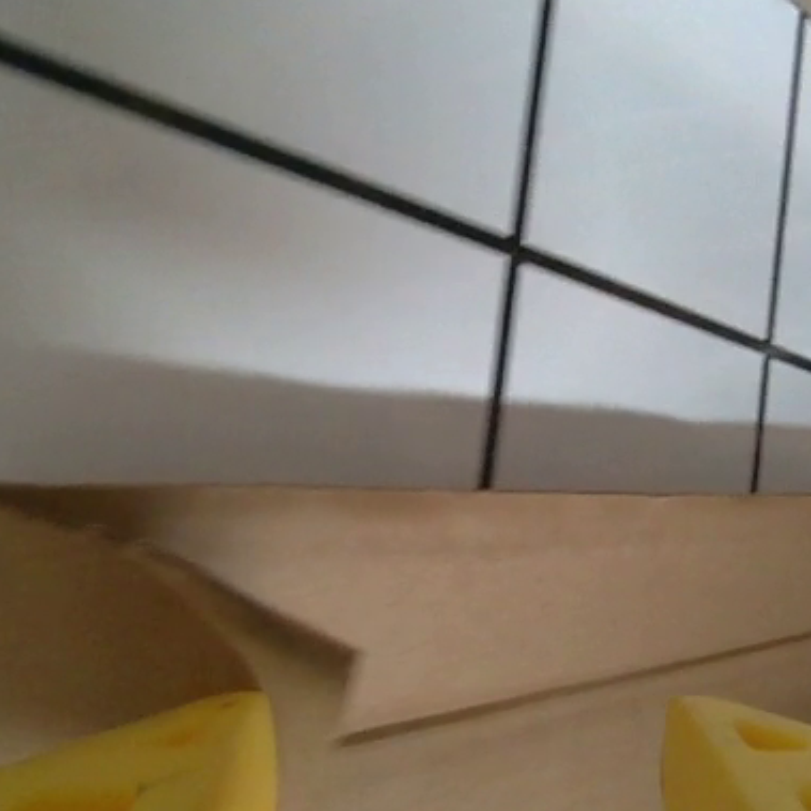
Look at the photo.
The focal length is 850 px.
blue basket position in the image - No blue basket in this image.
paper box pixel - (546, 593)
